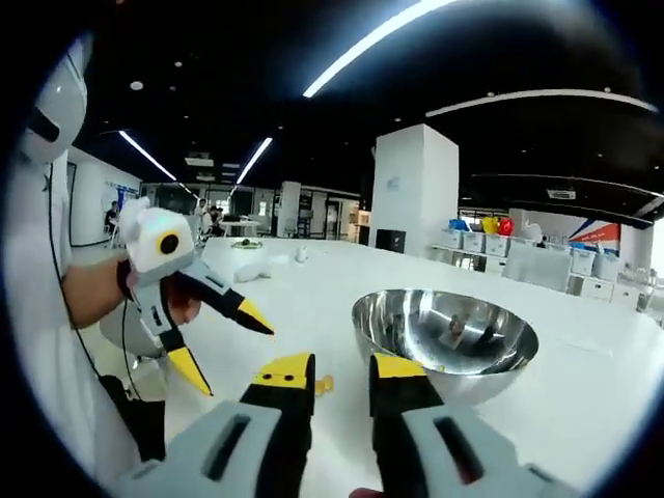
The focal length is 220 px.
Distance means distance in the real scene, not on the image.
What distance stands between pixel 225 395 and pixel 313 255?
93.0 cm

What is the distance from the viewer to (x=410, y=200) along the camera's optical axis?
9.311ft

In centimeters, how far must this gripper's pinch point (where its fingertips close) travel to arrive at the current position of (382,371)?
4.3

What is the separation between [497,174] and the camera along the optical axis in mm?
3821

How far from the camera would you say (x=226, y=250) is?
96.5 cm

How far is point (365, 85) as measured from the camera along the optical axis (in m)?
2.236

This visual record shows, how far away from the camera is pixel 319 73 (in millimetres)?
2015

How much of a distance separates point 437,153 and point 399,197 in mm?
915

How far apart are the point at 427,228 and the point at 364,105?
6.605 feet

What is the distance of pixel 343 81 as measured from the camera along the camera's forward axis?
7.201 feet

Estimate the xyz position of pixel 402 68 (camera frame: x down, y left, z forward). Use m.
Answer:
(-2.066, -0.689, 1.800)

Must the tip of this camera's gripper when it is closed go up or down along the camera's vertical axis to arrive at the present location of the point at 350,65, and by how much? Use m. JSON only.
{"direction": "up", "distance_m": 2.186}

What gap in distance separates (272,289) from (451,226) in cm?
257.5

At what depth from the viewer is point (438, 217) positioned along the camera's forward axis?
9.363ft

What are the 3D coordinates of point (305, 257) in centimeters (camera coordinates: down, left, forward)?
(3.6, 16.2, 97.4)

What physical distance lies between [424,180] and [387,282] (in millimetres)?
2450

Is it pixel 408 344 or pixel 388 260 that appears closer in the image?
pixel 408 344

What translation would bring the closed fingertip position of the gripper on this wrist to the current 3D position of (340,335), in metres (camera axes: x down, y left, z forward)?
(0.079, 0.013, 0.198)

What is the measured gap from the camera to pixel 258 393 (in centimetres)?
6.0

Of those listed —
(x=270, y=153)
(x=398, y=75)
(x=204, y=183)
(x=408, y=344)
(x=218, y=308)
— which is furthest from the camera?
(x=204, y=183)

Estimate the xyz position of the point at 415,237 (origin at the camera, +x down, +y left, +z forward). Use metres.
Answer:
(-0.164, -0.958, 2.740)

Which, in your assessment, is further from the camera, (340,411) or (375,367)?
(340,411)

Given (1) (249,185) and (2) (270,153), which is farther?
(1) (249,185)

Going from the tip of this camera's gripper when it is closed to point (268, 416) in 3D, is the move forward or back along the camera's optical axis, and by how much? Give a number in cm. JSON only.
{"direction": "back", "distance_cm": 8.0}

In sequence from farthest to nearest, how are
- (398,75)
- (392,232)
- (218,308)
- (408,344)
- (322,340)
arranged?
(392,232)
(398,75)
(322,340)
(408,344)
(218,308)

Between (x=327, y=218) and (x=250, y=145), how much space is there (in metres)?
2.750

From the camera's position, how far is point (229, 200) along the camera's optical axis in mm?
5849
